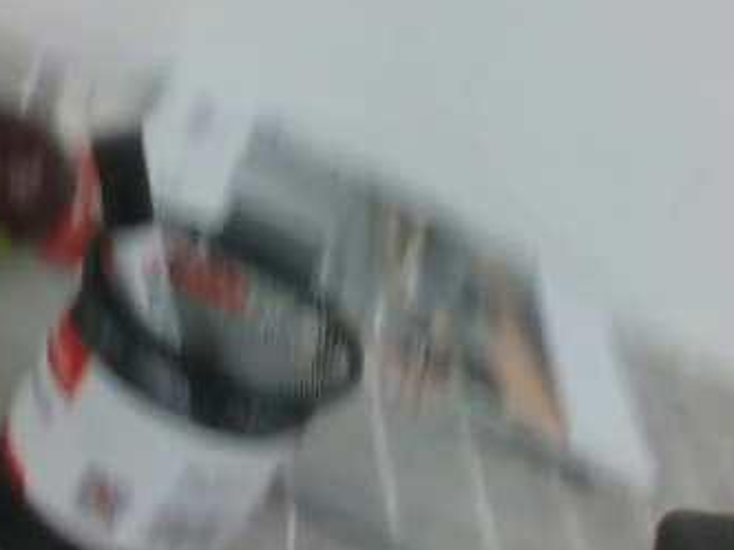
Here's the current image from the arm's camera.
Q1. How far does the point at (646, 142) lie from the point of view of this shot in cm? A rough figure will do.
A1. 77 centimeters

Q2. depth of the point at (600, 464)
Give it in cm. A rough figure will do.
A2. 61 centimeters

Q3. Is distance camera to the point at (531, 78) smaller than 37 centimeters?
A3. No

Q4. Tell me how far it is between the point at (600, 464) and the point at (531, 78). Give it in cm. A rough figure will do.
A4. 24 centimeters

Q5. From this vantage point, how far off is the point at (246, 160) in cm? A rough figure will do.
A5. 70 centimeters

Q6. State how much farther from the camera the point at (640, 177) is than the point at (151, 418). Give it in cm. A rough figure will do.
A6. 42 centimeters

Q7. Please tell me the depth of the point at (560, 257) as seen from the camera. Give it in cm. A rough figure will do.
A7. 81 centimeters

